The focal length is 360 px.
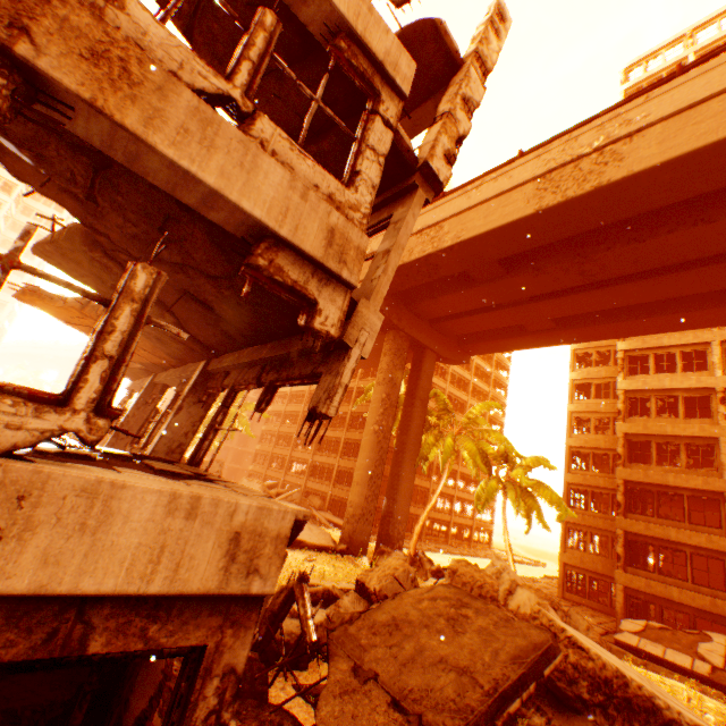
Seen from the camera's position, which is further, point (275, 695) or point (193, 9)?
point (275, 695)

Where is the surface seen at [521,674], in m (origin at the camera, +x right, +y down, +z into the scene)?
(2.05, 4.03, 4.70)

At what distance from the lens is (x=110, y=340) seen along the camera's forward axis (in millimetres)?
2545

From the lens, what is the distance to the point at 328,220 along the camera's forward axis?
12.5 feet

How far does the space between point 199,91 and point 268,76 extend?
2.79 metres

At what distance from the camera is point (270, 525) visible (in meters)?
3.08

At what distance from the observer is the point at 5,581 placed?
6.64 ft

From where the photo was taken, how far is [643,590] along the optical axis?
66.9 ft

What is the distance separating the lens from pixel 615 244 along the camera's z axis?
590 inches

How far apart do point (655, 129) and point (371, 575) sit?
1618cm

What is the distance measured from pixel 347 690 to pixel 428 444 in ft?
63.1

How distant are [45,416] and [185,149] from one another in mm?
2209

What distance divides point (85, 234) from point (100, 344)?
402 centimetres

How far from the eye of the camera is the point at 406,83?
195 inches

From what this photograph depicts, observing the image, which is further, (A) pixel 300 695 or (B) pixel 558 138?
(B) pixel 558 138

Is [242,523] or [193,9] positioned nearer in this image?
[242,523]

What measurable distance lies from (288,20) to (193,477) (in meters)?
5.80

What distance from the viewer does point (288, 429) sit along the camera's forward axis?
163ft

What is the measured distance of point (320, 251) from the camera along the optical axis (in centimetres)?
370

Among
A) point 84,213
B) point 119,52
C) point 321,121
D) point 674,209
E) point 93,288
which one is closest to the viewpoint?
point 119,52

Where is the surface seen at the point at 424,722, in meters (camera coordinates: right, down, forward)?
(0.70, 4.06, 4.11)

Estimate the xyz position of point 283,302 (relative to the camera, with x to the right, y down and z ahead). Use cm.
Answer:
(-104, -79, 472)

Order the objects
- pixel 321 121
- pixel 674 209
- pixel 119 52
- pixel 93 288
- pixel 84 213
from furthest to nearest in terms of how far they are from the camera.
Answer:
pixel 674 209 → pixel 93 288 → pixel 321 121 → pixel 84 213 → pixel 119 52
